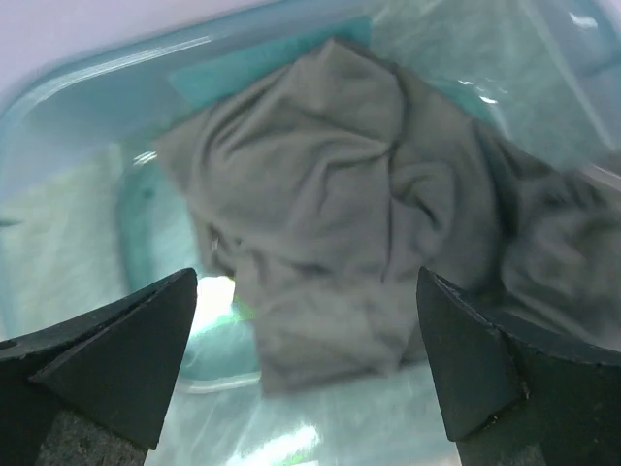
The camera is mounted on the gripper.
In this image, the depth of the spot at (356, 371) is roughly 27.5 cm.
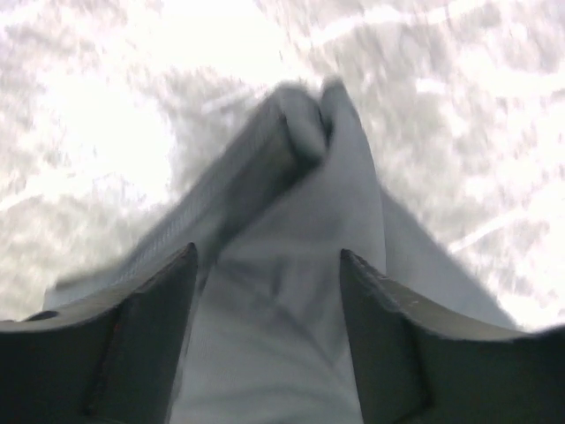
In this image, the depth of the spot at (328, 56) is roughly 16.2 cm.
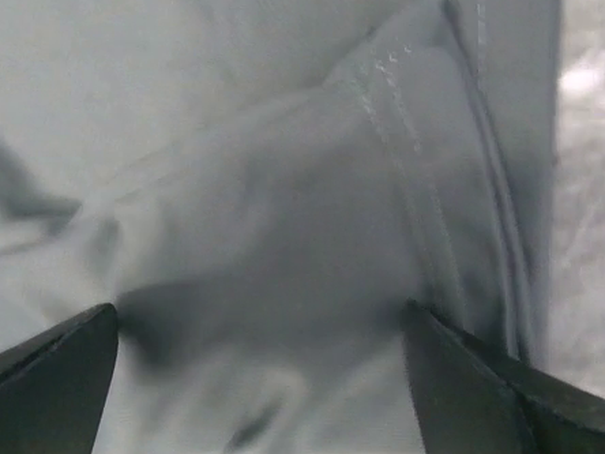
In this image, the depth of the spot at (315, 83) is roughly 13.5 cm.
